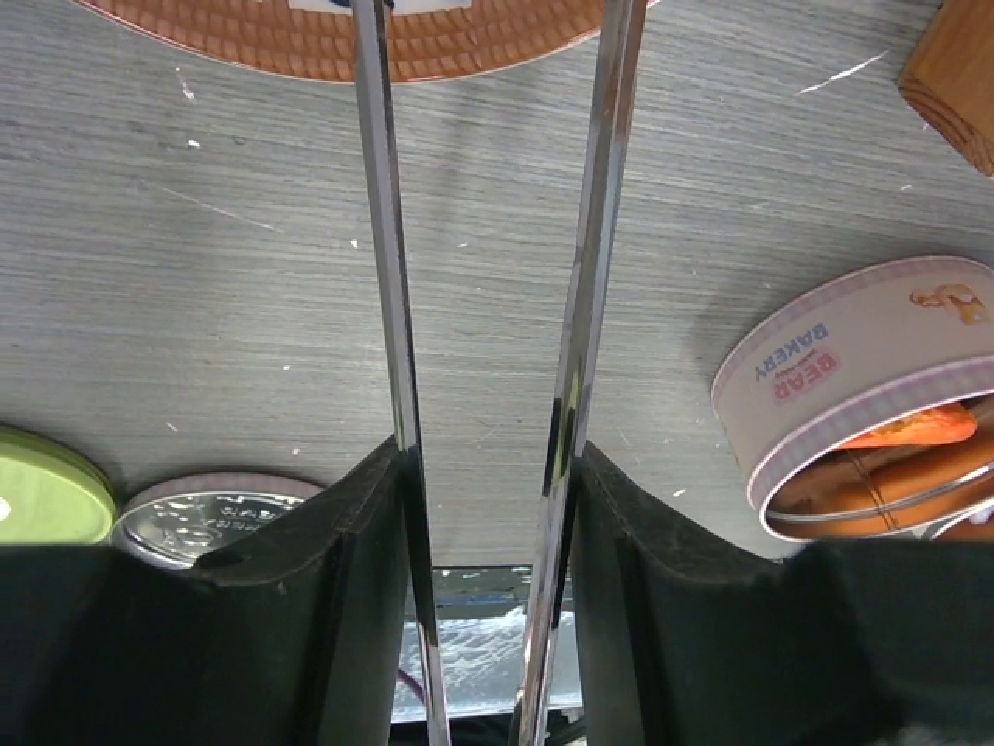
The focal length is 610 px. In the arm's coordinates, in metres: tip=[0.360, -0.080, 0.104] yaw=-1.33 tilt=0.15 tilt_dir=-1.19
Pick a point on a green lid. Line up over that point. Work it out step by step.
Green lid: pixel (56, 501)
Going straight down, the gripper lands at: (454, 225)
Gap right in the picture ≈ -0.198 m
Gap up in the picture ≈ -0.135 m
Picture right, in the arm's axes = (cos(yaw), sin(yaw)) = (cos(-1.33), sin(-1.33)) = (0.238, -0.971)
Picture up, in the arm's axes = (-sin(yaw), cos(yaw)) = (0.971, 0.238)
Move = gap right × picture right + gap up × picture up = -0.198 × (0.238, -0.971) + (-0.135) × (0.971, 0.238) = (-0.178, 0.160) m
Goal = tip + move = (0.360, -0.080) + (-0.178, 0.160) = (0.182, 0.080) m
Distance to move = √((-0.178)² + 0.160²) = 0.239 m
Lined up already (within 0.02 m)? 0.239 ≥ 0.02, so no
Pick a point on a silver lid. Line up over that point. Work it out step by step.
Silver lid: pixel (188, 516)
Going straight down, the gripper lands at: (454, 225)
Gap right in the picture ≈ -0.156 m
Gap up in the picture ≈ -0.182 m
Picture right, in the arm's axes = (cos(yaw), sin(yaw)) = (cos(-1.33), sin(-1.33)) = (0.238, -0.971)
Picture up, in the arm's axes = (-sin(yaw), cos(yaw)) = (0.971, 0.238)
Move = gap right × picture right + gap up × picture up = -0.156 × (0.238, -0.971) + (-0.182) × (0.971, 0.238) = (-0.214, 0.108) m
Goal = tip + move = (0.360, -0.080) + (-0.214, 0.108) = (0.146, 0.028) m
Distance to move = √((-0.214)² + 0.108²) = 0.240 m
Lined up already (within 0.02 m)? 0.240 ≥ 0.02, so no
